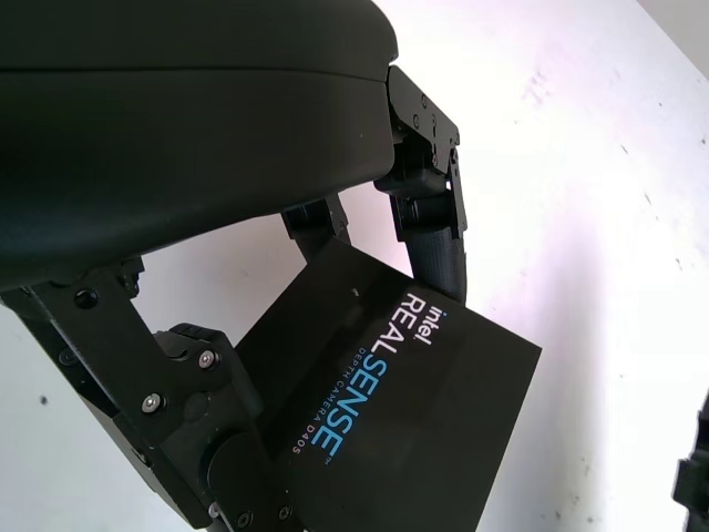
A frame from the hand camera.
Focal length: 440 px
- Checking: how far is the point at (x=516, y=302) from my camera right now?
- 296mm
- how far away is the point at (x=553, y=462) from the camera in this shot
- 277mm
- Say the depth of the point at (x=592, y=201).
- 346mm
- How far from the camera would you say the point at (x=502, y=248) is?
- 304mm
- Depth estimate for the point at (x=671, y=436), please.
- 312mm
